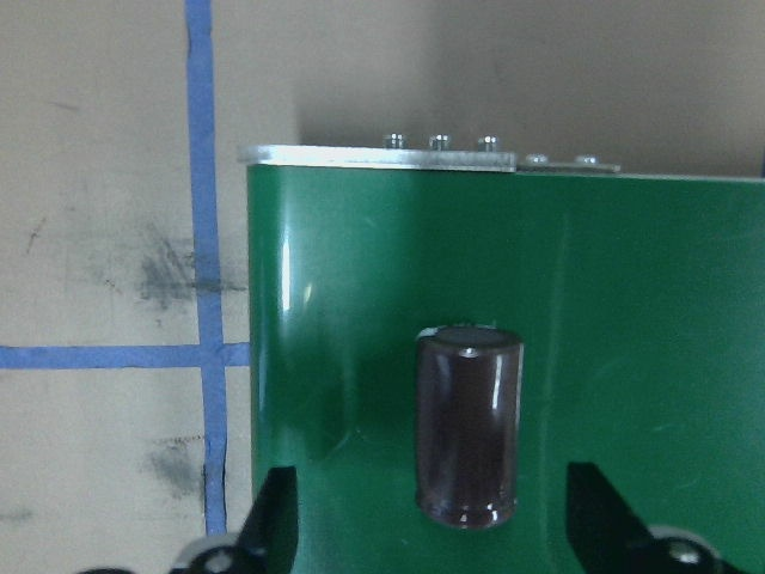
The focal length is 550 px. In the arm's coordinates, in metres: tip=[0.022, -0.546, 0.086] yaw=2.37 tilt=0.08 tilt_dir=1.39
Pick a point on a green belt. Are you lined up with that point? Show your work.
Green belt: at (644, 311)
Going straight down, the gripper lands at: (424, 467)
Gap right in the image ≈ 0.073 m
Gap up in the image ≈ 0.047 m
Image right, in the arm's axes = (cos(yaw), sin(yaw)) = (cos(2.37), sin(2.37)) = (-0.717, 0.697)
Image up, in the arm's axes = (-sin(yaw), cos(yaw)) = (-0.697, -0.717)
Move = gap right * image right + gap up * image up = 0.073 * (-0.717, 0.697) + 0.047 * (-0.697, -0.717) = (-0.085, 0.017) m
Goal = tip + move = (0.022, -0.546) + (-0.085, 0.017) = (-0.063, -0.529) m
Length of the move = sqrt((-0.085)^2 + 0.017^2) = 0.087 m
Lined up (within 0.02 m)? 0.087 >= 0.02, so no
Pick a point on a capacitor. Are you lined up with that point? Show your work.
Capacitor: at (469, 427)
Going straight down, the gripper lands at: (424, 467)
Gap right in the image ≈ 0.013 m
Gap up in the image ≈ 0.015 m
Image right, in the arm's axes = (cos(yaw), sin(yaw)) = (cos(2.37), sin(2.37)) = (-0.717, 0.697)
Image up, in the arm's axes = (-sin(yaw), cos(yaw)) = (-0.697, -0.717)
Move = gap right * image right + gap up * image up = 0.013 * (-0.717, 0.697) + 0.015 * (-0.697, -0.717) = (-0.020, -0.002) m
Goal = tip + move = (0.022, -0.546) + (-0.020, -0.002) = (0.002, -0.548) m
Length of the move = sqrt((-0.020)^2 + (-0.002)^2) = 0.02010 m
Lined up (within 0.02 m)? 0.02010 >= 0.02, so no
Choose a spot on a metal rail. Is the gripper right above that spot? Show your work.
Metal rail: at (393, 154)
Going straight down, the gripper lands at: (424, 467)
Gap right in the image ≈ -0.009 m
Gap up in the image ≈ 0.096 m
Image right, in the arm's axes = (cos(yaw), sin(yaw)) = (cos(2.37), sin(2.37)) = (-0.717, 0.697)
Image up, in the arm's axes = (-sin(yaw), cos(yaw)) = (-0.697, -0.717)
Move = gap right * image right + gap up * image up = -0.009 * (-0.717, 0.697) + 0.096 * (-0.697, -0.717) = (-0.060, -0.075) m
Goal = tip + move = (0.022, -0.546) + (-0.060, -0.075) = (-0.038, -0.621) m
Length of the move = sqrt((-0.060)^2 + (-0.075)^2) = 0.096 m
Lined up (within 0.02 m)? 0.096 >= 0.02, so no
